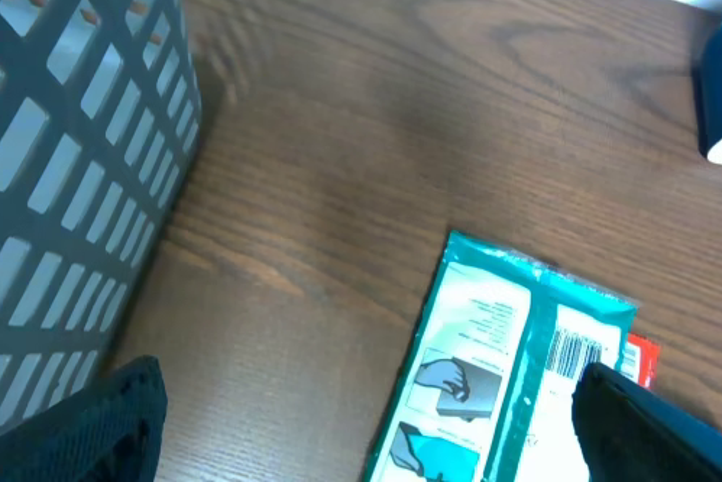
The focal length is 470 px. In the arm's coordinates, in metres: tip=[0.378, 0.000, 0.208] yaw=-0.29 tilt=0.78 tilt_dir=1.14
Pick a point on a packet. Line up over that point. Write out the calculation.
Packet: pixel (520, 323)
Spot straight below the gripper: (326, 379)
Error right in the picture ≈ 0.124 m
Error up in the picture ≈ 0.036 m
Picture right, in the arm's axes = (cos(yaw), sin(yaw)) = (cos(-0.29), sin(-0.29)) = (0.958, -0.286)
Picture up, in the arm's axes = (-sin(yaw), cos(yaw)) = (0.286, 0.958)
Move = error right * picture right + error up * picture up = 0.124 * (0.958, -0.286) + 0.036 * (0.286, 0.958) = (0.129, -0.001) m
Goal = tip + move = (0.378, 0.000) + (0.129, -0.001) = (0.507, -0.001) m
Length of the move = sqrt(0.129^2 + (-0.001)^2) = 0.129 m
Lined up before moving (within 0.02 m)? 0.129 >= 0.02, so no
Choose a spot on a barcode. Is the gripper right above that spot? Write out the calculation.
Barcode: pixel (573, 349)
Spot straight below the gripper: (326, 379)
Error right in the picture ≈ 0.160 m
Error up in the picture ≈ 0.021 m
Picture right, in the arm's axes = (cos(yaw), sin(yaw)) = (cos(-0.29), sin(-0.29)) = (0.958, -0.286)
Picture up, in the arm's axes = (-sin(yaw), cos(yaw)) = (0.286, 0.958)
Move = error right * picture right + error up * picture up = 0.160 * (0.958, -0.286) + 0.021 * (0.286, 0.958) = (0.159, -0.026) m
Goal = tip + move = (0.378, 0.000) + (0.159, -0.026) = (0.537, -0.026) m
Length of the move = sqrt(0.159^2 + (-0.026)^2) = 0.161 m
Lined up (within 0.02 m)? 0.161 >= 0.02, so no
